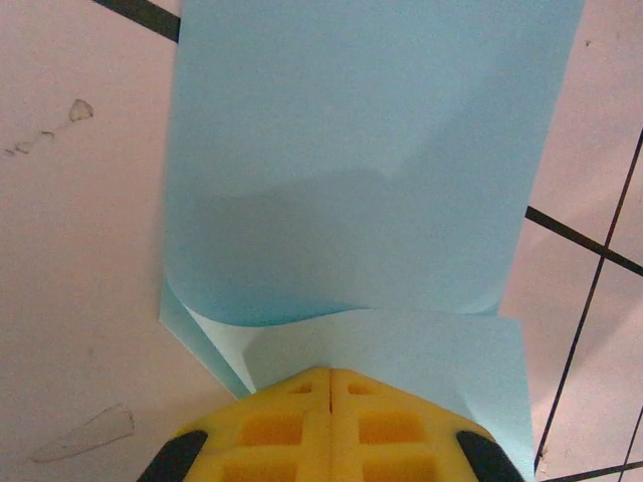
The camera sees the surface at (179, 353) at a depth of 3.0 in.
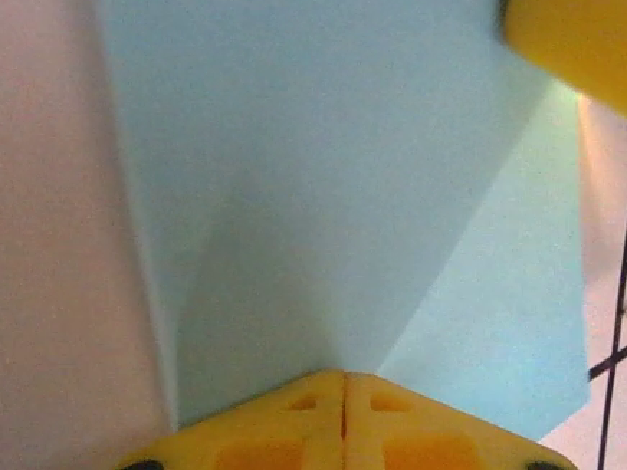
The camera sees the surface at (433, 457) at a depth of 2.9 in.
